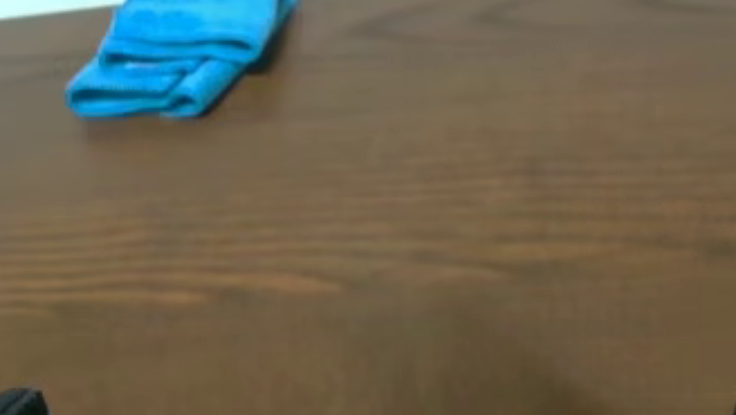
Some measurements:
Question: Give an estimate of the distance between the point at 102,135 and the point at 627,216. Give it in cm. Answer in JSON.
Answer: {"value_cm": 32}

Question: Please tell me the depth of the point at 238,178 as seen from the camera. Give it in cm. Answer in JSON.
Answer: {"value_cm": 41}

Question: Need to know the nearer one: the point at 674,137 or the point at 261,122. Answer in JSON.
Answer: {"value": "point at 674,137"}

